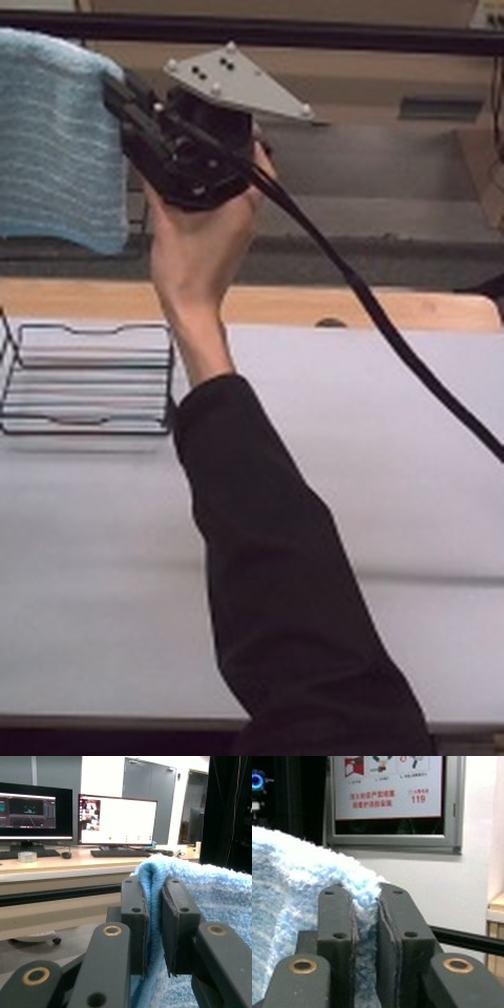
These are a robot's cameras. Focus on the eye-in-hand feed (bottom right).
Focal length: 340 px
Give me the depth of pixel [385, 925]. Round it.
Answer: 0.1 m.
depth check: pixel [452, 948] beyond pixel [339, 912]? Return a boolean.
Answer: True
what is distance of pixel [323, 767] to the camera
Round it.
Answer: 1.4 m.
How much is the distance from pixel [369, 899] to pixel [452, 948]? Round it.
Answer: 1.3 m.
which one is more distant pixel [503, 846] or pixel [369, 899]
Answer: Pixel [503, 846].
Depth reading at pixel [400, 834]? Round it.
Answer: 1.4 m.
